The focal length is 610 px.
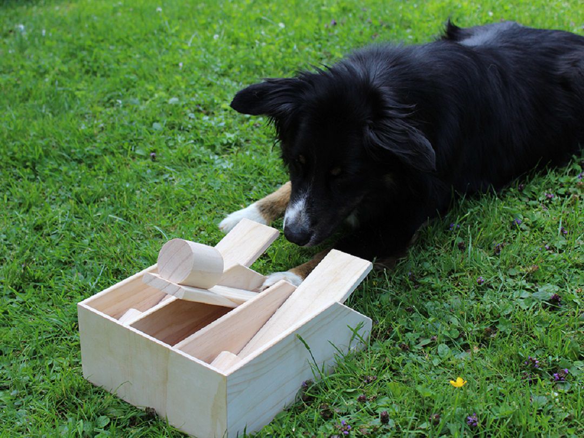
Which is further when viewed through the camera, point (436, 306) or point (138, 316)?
point (436, 306)

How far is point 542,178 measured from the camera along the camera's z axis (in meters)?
3.98

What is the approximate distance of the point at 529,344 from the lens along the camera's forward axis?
8.61 feet

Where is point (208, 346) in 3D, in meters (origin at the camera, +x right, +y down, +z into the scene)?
(-0.33, 0.50, 2.41)

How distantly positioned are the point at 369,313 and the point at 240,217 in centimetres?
113

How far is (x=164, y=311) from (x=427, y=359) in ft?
3.75

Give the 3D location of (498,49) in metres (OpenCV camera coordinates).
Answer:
(1.36, -1.11, 4.04)

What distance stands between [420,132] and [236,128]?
210 cm

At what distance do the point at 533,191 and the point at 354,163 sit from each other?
1.36 meters

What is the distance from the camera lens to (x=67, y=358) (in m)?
2.79

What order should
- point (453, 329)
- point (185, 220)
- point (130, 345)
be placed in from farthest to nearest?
point (185, 220), point (453, 329), point (130, 345)

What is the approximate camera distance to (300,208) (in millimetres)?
3250

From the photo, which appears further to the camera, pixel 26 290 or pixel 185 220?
pixel 185 220

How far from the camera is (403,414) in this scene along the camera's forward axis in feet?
7.64

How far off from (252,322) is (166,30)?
466 centimetres

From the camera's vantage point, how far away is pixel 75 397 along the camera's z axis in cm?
255

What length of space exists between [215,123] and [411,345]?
8.83ft

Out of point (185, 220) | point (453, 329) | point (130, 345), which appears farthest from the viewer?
point (185, 220)

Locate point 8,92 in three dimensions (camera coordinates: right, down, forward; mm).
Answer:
(-2501, -1118, 5410)

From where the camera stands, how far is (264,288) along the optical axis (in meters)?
2.97

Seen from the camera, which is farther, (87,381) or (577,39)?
(577,39)

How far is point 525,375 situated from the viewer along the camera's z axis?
8.14 ft

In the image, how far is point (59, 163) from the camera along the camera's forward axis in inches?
175
